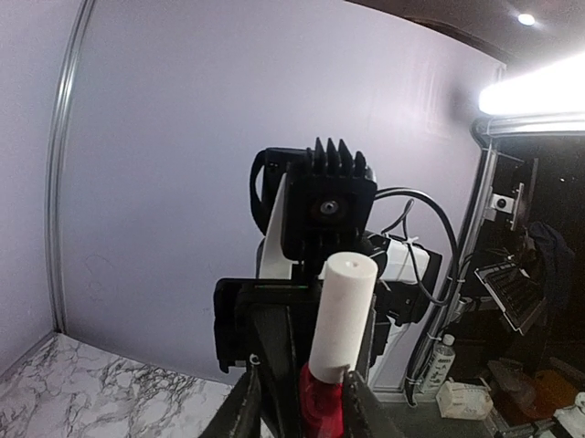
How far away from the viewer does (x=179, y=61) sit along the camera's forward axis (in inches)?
22.53

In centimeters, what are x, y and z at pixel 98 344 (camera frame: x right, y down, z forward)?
(-56.7, 33.9, 70.6)

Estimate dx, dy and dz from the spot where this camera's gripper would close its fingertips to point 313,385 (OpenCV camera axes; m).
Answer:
(0.005, 0.003, 0.006)

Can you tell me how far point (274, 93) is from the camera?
59.5 centimetres

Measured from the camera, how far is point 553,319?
120.0cm

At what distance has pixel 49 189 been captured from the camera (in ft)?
1.95

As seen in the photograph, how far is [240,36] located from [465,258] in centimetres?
71.3

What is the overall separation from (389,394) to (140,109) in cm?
95.3

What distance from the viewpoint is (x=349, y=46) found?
0.57 m

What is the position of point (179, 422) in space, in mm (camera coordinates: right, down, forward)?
(-246, 411, 519)

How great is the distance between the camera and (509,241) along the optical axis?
59.9 cm

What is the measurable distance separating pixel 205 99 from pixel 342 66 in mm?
296

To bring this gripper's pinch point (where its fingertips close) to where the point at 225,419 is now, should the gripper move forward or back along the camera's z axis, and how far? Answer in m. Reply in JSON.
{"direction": "back", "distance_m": 0.027}

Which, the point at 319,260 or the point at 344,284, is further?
the point at 319,260

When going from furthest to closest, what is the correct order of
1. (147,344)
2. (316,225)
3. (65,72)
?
(147,344) → (65,72) → (316,225)

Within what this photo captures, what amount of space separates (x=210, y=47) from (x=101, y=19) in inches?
12.65

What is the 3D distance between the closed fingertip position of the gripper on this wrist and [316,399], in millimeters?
10

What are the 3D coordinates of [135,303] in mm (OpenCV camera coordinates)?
(-405, 196, 682)

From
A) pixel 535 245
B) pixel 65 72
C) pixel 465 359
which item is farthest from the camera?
pixel 465 359

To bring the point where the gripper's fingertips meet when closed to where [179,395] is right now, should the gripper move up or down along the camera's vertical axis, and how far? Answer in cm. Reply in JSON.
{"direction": "down", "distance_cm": 33.7}

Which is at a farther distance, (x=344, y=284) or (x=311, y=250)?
(x=311, y=250)

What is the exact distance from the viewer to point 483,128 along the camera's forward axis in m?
0.58

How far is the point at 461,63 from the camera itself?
0.58 meters

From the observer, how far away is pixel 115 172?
2.029 feet

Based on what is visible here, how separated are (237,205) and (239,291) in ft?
1.64

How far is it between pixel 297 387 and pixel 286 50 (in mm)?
632

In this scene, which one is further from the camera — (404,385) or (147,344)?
(404,385)
